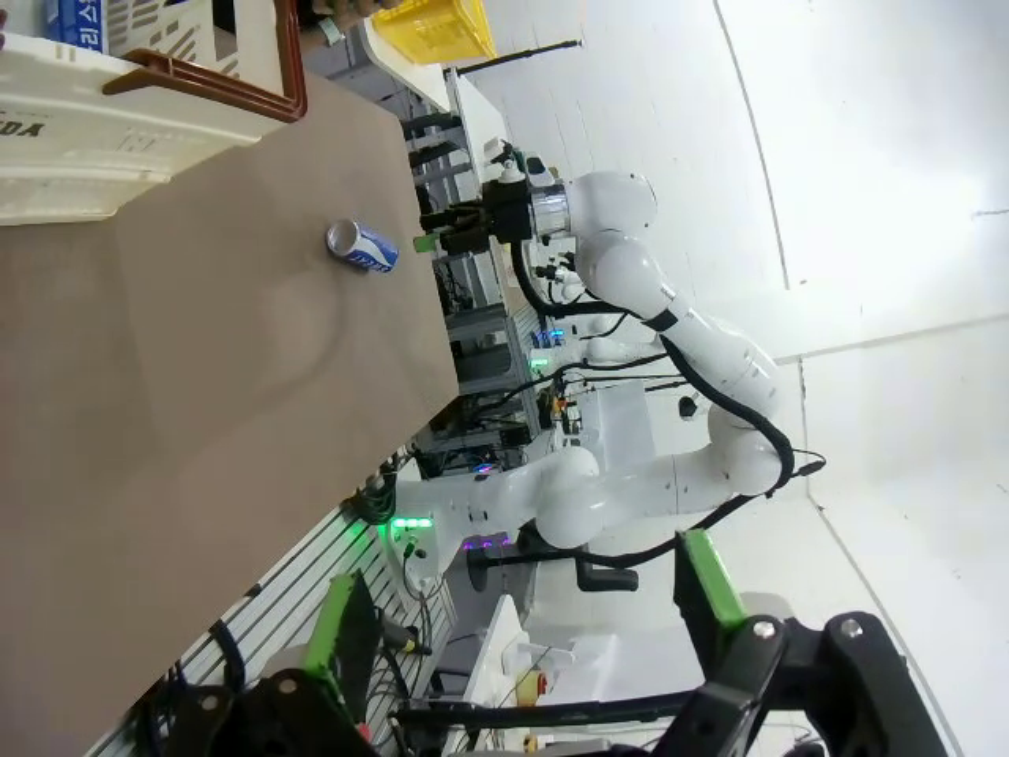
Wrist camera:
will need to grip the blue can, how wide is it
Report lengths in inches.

2.2 in

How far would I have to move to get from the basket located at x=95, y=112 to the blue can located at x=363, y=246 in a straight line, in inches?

21.7 in

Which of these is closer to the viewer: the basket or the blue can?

the basket

